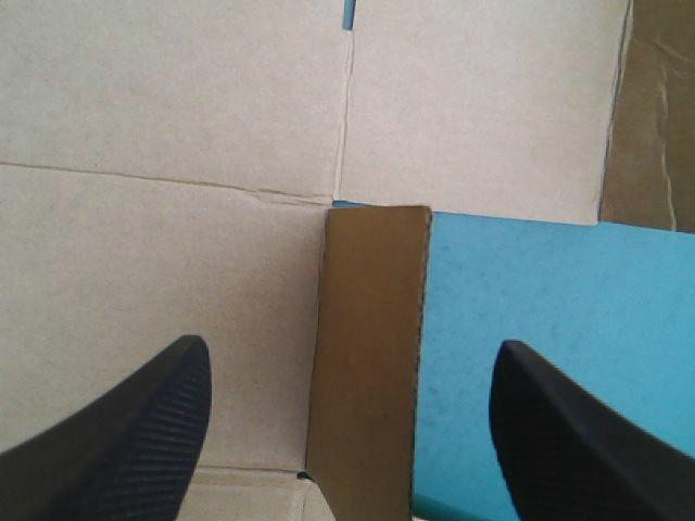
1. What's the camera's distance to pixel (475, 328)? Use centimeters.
I'd say 21.2 centimeters.
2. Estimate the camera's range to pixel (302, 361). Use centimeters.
Approximately 20.5 centimeters.
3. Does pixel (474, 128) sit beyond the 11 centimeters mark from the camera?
Yes.
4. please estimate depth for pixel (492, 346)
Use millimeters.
Around 214 millimeters.
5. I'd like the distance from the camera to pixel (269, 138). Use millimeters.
Somewhere near 196 millimeters.
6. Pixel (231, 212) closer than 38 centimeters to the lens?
Yes.
